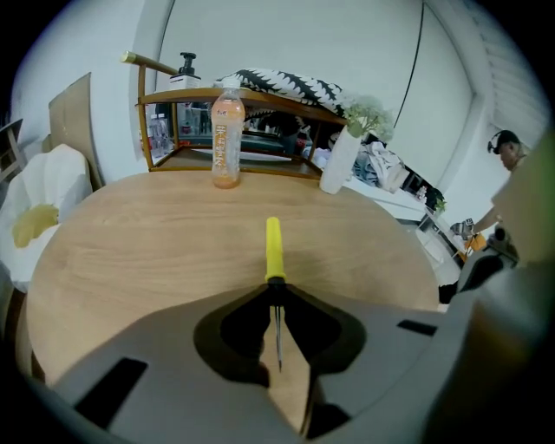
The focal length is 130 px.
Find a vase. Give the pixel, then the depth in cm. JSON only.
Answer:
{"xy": [338, 157], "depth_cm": 32.2}

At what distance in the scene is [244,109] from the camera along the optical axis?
0.653ft

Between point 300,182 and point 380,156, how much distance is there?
97.3 cm

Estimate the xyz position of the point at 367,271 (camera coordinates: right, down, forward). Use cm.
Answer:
(15.3, 8.8, 18.9)

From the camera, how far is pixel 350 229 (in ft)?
0.888

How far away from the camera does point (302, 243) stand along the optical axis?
0.211m

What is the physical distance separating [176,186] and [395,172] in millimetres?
1391

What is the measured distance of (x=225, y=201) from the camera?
252mm

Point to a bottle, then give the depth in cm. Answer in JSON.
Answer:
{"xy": [226, 140], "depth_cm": 21.5}

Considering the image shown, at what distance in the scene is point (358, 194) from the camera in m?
0.463

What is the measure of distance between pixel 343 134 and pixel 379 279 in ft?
1.133

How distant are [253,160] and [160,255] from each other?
55.8 cm

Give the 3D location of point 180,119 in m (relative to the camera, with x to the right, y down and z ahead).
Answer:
(-0.822, -0.864, 0.799)

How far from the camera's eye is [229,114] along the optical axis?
0.186 m

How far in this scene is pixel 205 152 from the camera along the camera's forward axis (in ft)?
1.789

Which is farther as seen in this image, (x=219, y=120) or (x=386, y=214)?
(x=386, y=214)

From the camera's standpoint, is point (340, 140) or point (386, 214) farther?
point (386, 214)

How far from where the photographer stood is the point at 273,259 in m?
0.123

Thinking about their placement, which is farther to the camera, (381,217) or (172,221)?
(381,217)
